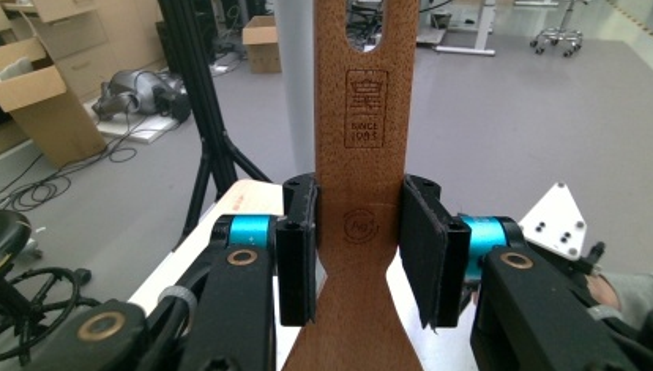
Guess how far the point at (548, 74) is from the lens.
It's 2.517m away.
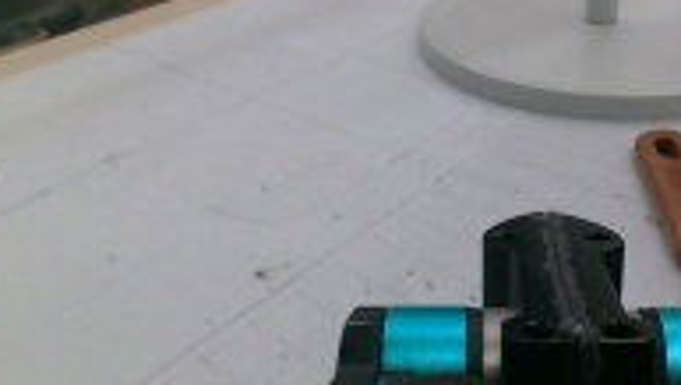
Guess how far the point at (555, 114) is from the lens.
It's 0.357m away.
